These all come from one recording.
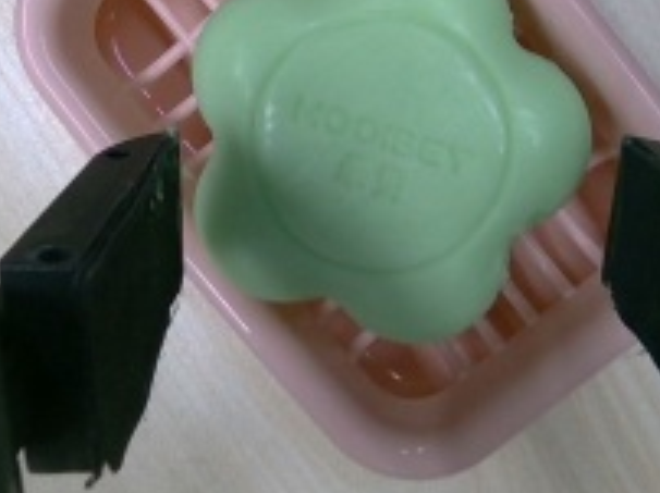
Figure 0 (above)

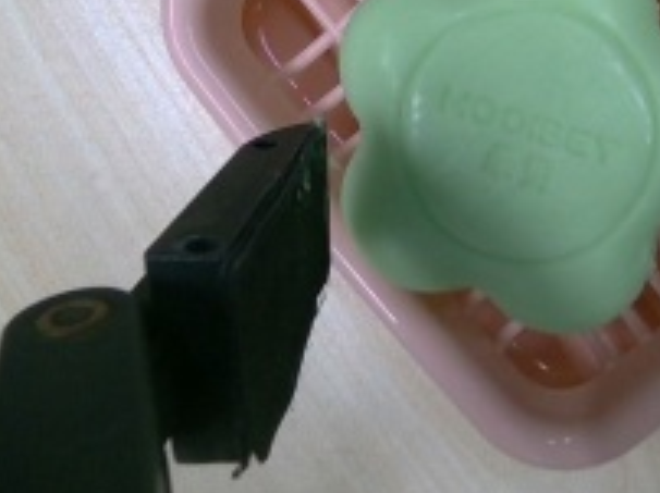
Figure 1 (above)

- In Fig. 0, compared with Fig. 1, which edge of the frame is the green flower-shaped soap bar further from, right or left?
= right
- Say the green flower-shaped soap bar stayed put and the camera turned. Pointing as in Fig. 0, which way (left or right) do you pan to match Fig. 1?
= left
